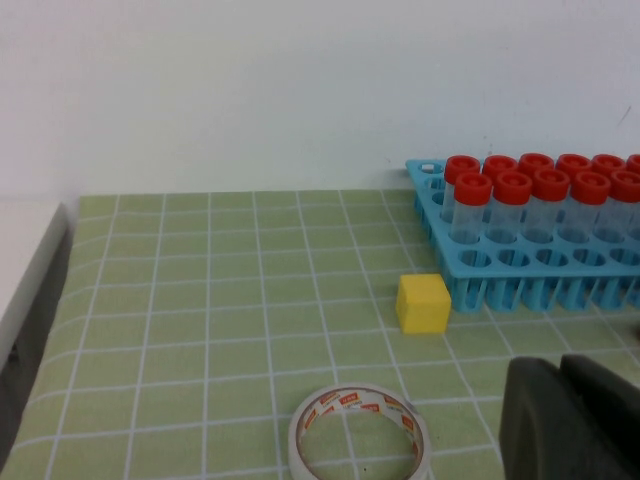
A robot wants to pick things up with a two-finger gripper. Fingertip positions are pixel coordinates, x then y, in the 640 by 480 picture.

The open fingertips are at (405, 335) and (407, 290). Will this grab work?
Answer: Yes

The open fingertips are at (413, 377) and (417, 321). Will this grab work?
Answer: No

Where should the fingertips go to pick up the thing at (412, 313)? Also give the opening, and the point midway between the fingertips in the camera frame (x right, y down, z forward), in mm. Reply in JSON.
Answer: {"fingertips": [[385, 312], [454, 313]], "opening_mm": 58, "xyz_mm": [81, 56, 504]}

